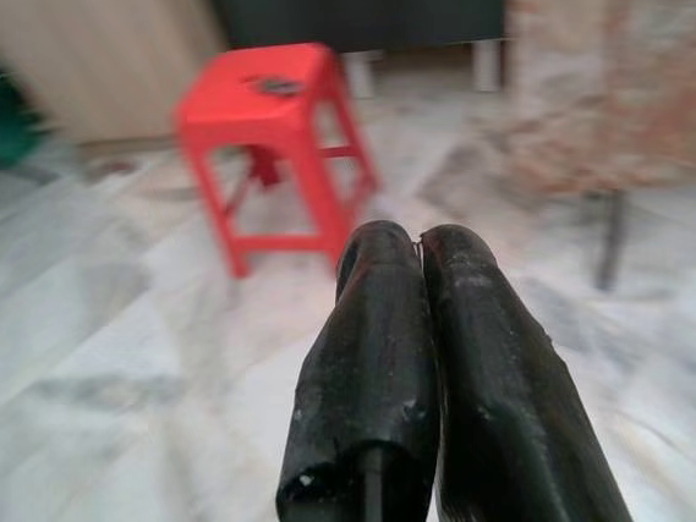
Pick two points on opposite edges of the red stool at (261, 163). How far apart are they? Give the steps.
Real size ≈ 36.5 cm
Edges: (198, 186), (358, 130)
Size in the image = √((358 - 198)² + (186 - 130)²) = 170 px
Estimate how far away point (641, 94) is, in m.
0.755
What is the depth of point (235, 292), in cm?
112.9
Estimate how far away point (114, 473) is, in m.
0.890
